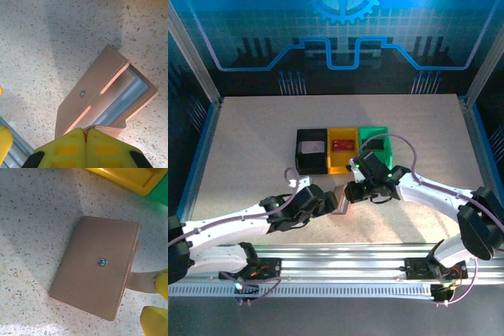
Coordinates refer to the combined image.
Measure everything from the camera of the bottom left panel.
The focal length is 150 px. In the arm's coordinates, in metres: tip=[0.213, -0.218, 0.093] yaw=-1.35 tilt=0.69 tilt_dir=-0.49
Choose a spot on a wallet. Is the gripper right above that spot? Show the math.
Wallet: at (95, 267)
Where the gripper would land: (31, 292)
Offset right in the picture ≈ 0.058 m
Offset up in the picture ≈ 0.028 m
Picture right, in the arm's axes = (cos(yaw), sin(yaw)) = (cos(-1.35), sin(-1.35)) = (0.219, -0.976)
Picture up, in the arm's axes = (-sin(yaw), cos(yaw)) = (0.976, 0.219)
Move = offset right × picture right + offset up × picture up = 0.058 × (0.219, -0.976) + 0.028 × (0.976, 0.219) = (0.040, -0.050) m
Goal = tip + move = (0.213, -0.218) + (0.040, -0.050) = (0.253, -0.268) m
Distance to move = √(0.040² + (-0.050)²) = 0.064 m
Lined up (within 0.02 m)? 0.064 ≥ 0.02, so no
